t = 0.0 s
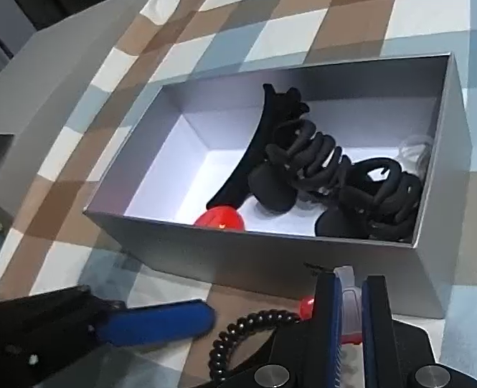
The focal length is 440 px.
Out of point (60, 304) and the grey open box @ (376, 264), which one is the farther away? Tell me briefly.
It's point (60, 304).

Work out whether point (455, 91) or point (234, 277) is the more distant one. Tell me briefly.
Point (234, 277) is the farther one.

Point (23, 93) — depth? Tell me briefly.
It's 21.6 inches away.

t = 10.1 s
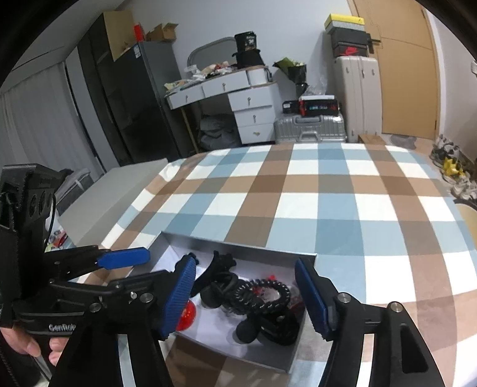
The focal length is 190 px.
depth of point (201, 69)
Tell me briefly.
About 65.1 inches.

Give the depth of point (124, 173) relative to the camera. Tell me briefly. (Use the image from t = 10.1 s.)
It's roughly 22.3 inches from the lens.

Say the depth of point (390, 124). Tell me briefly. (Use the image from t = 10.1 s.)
53.0 inches or so.

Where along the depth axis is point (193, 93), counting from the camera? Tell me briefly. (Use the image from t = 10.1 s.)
Estimated at 56.6 inches.

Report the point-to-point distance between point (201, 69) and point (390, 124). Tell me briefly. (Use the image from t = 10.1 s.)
That's roughly 77.6 inches.

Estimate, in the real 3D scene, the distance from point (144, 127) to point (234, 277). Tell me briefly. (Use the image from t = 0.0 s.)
About 4.3 inches.

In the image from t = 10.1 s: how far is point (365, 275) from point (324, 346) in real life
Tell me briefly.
I get 3.6 inches.

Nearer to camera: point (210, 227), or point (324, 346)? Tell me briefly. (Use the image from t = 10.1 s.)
Going with point (324, 346).

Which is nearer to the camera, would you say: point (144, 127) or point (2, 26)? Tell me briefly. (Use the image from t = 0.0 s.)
Point (144, 127) is nearer the lens.

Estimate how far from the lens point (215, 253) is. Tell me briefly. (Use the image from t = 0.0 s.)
It's about 7.7 inches away.

